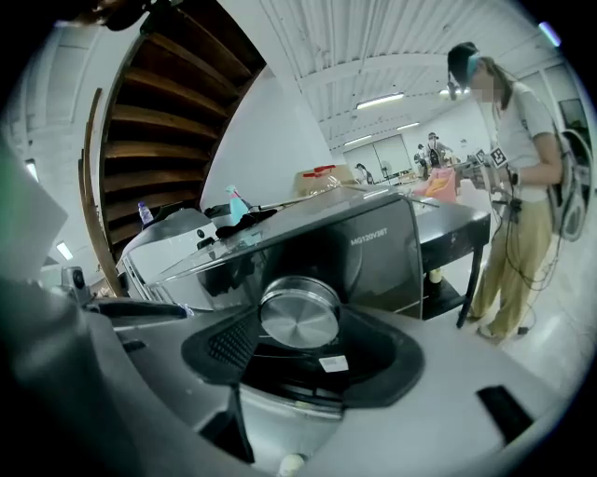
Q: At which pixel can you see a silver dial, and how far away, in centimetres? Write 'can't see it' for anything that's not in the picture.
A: (298, 313), 7 centimetres
